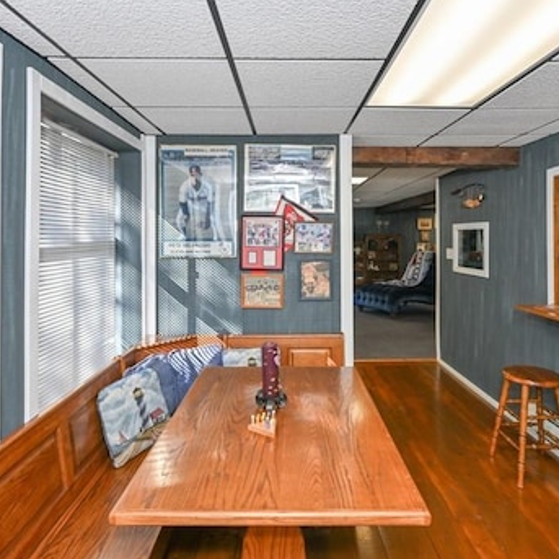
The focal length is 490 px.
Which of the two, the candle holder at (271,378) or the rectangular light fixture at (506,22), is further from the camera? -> That's the candle holder.
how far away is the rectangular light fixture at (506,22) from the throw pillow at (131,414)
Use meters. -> It comes to 2.203 meters.
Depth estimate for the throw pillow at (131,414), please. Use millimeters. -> Approximately 2224 millimeters.
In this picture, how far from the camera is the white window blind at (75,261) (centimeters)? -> Roughly 255.9 centimeters from the viewpoint.
